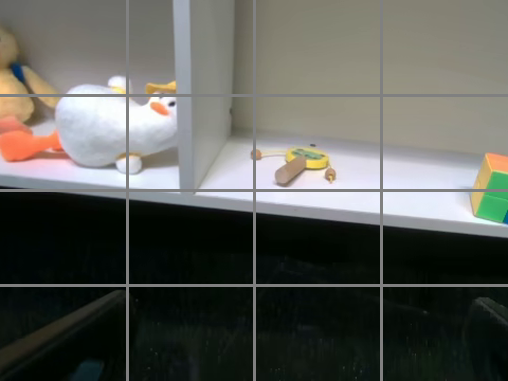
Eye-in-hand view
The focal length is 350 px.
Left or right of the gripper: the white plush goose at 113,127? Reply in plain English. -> Relative to the end effector, the white plush goose at 113,127 falls on the left.
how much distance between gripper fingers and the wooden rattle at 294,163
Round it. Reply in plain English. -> The wooden rattle at 294,163 sits 28 centimeters from the gripper's fingertips.
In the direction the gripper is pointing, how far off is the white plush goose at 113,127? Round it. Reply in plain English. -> Along the tool axis, the white plush goose at 113,127 sits beyond the tool tip by 24 centimeters.
